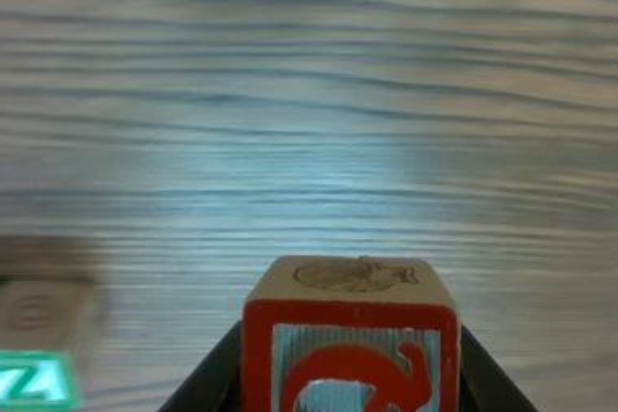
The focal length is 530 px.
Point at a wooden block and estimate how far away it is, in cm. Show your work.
Pixel: (349, 356)
Edges: (242, 354), (459, 354)
Size in the image = 459 - 242 = 217 px
Physical size ≈ 3.0 cm
Distance from the camera = focal length · physical size / size in the image = 530 · 3.0 / 217 = 7.3 cm
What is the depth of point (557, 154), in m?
0.170
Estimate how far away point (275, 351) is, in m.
0.073
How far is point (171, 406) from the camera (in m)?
0.064
